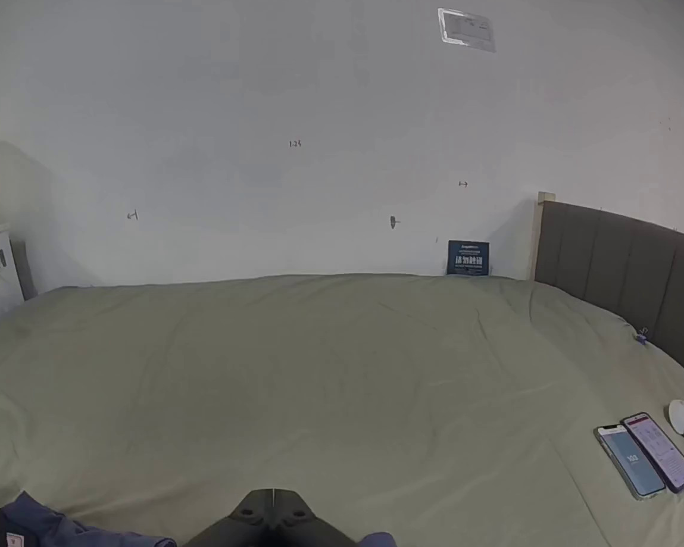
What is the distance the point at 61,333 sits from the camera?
0.64 meters

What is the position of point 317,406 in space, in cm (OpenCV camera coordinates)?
(-3.1, 18.5, 44.7)

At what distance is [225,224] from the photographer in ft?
3.87

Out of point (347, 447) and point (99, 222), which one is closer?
point (347, 447)

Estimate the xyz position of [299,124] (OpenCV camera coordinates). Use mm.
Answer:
(-129, -528, 1127)

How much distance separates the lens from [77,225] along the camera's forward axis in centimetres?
110.9

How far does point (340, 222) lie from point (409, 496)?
3.313ft

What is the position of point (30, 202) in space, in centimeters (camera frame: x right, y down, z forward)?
(-132.8, -40.8, 105.1)

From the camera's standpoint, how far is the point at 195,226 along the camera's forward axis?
116.9 centimetres

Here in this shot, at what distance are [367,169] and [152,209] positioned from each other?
798 millimetres

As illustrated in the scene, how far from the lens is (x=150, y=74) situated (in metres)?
1.02

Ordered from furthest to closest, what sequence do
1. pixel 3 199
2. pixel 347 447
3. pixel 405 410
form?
pixel 3 199
pixel 405 410
pixel 347 447

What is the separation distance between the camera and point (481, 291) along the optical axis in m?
1.00

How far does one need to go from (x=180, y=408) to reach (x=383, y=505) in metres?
0.31

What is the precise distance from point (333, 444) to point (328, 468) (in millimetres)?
41

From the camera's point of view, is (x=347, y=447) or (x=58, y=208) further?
(x=58, y=208)

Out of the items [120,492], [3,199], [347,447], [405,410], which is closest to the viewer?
[120,492]

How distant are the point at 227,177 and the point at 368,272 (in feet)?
2.02

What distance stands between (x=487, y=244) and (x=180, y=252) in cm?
117.9

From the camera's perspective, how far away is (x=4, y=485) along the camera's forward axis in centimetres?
20.5

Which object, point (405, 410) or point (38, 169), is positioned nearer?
point (405, 410)

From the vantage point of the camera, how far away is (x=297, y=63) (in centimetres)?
107.3

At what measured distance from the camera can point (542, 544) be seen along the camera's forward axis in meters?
0.23
